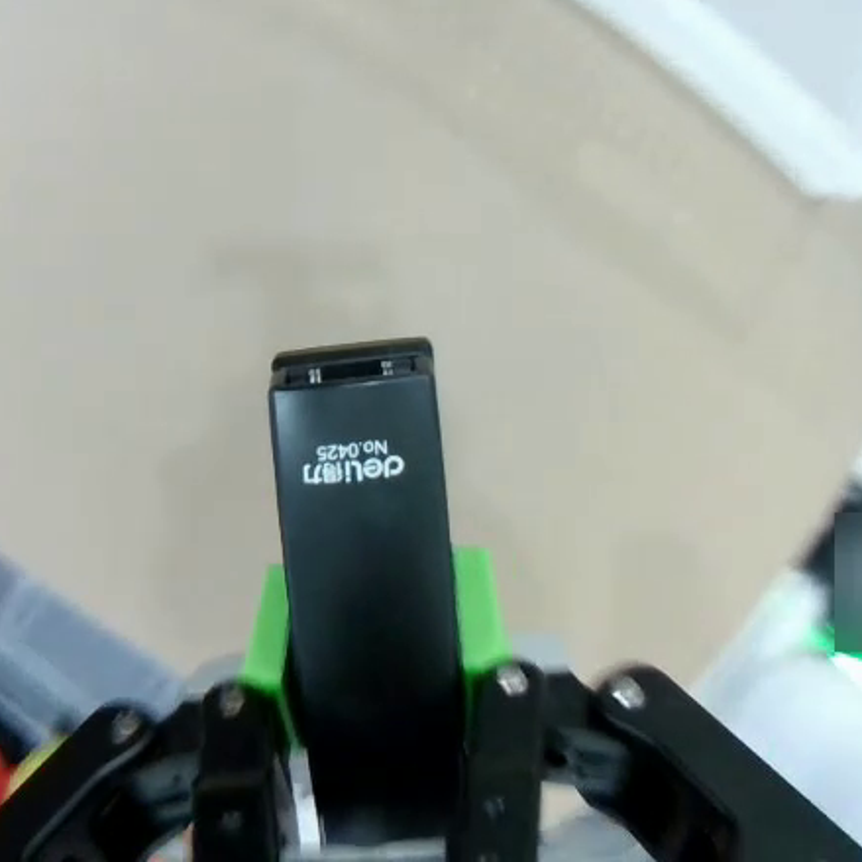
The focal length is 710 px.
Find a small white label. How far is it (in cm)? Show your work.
Location: (360, 460)
Opposite edges: (303, 467), (399, 457)
Size in pixels = √((399 - 303)² + (467 - 457)²) = 97 px
Physical size ≈ 1.6 cm
Distance from the camera = focal length × physical size / size in pixels = 710 × 1.6 / 97 = 11.7 cm
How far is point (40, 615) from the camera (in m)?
1.38
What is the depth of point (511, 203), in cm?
33.1
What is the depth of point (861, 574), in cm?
47.0
